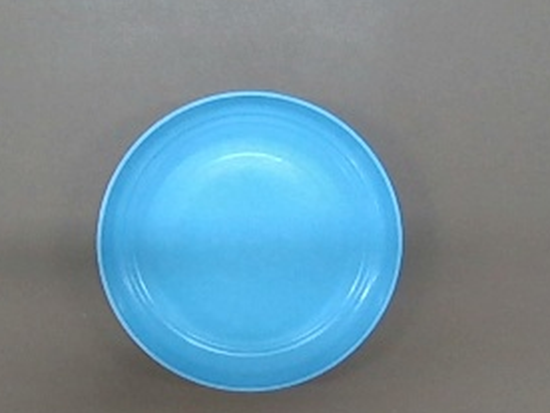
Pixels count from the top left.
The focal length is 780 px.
Is the blue plate at pixel column 252, row 238 small enough across to fit a 16 inches opening? Reply YES or NO.
YES
Looking at this photo, what's the depth of the blue plate at pixel column 252, row 238?
20.5 inches
